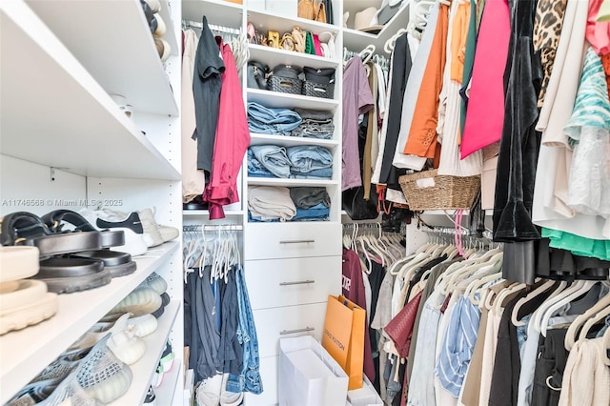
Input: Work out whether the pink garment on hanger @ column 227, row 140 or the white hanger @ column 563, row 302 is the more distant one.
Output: The pink garment on hanger.
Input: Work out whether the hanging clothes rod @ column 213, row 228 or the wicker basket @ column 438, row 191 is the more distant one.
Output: The hanging clothes rod.
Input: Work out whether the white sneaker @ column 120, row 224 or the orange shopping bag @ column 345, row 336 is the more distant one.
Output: The orange shopping bag.
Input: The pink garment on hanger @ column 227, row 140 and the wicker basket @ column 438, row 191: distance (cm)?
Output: 96.3 cm.
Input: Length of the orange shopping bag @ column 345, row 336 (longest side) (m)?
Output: 0.456 m.
